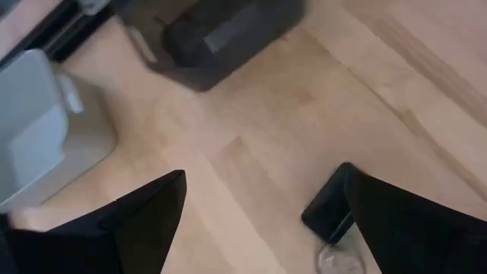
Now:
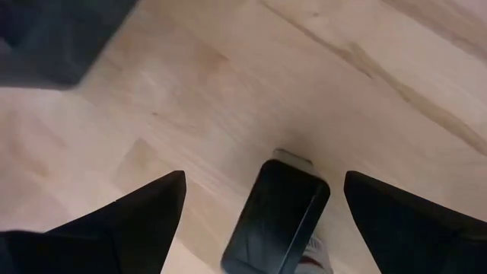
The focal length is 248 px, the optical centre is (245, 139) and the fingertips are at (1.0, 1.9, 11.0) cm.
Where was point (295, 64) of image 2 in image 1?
[363, 114]
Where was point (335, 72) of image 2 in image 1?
[391, 126]
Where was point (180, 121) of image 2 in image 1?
[270, 132]
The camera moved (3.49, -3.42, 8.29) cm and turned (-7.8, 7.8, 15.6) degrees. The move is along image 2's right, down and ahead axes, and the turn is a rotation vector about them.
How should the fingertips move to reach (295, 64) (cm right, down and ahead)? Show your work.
In image 1: (363, 114)
Lens distortion: small, but the shift is too small to rely on once the turn is undone
Estimated depth ≈ 18.2 cm
Right of the camera = (x − centre x) × depth / focal length = (295 − 245) × 18.2 / 248 = 3.7 cm
Down from the camera = (y − centre y) × depth / focal length = (64 − 139) × 18.2 / 248 = -5.5 cm
From the fingertips = (right, down, depth) − fingertips = (3.7, -5.5, 18.2) − (1.0, 1.9, 11.0) = (2.7, -7.4, 7.2) cm
Would the fingertips close on that exact spot? no
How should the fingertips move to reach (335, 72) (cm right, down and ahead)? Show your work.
In image 1: (391, 126)
Lens distortion: small
Without the rotation = (391, 126) rotated by (7.8, -7.8, -15.6) degrees = (339, 61)
Shift in y = 61 − 72 = -11 px
Pixels from centre = 61 − 139 = -78 px
Depth = (focal length × move down − pixels from centre × move ahead) / shift = (248 × (-3.42) − (-78) × 8.29) / (-11) = (-848.16 − (-646.62)) / (-11) = -201.54 / (-11) = 18.3 cm
Right of the camera = (x − centre x) × depth / focal length = (335 − 245) × 18.3 / 248 = 6.6 cm
Down from the camera = (y − centre y) × depth / focal length = (72 − 139) × 18.3 / 248 = -4.9 cm
From the fingertips = (right, down, depth) − fingertips = (6.6, -4.9, 18.3) − (1.0, 1.9, 11.0) = (5.6, -6.8, 7.3) cm
Would the fingertips close on that exact spot? no
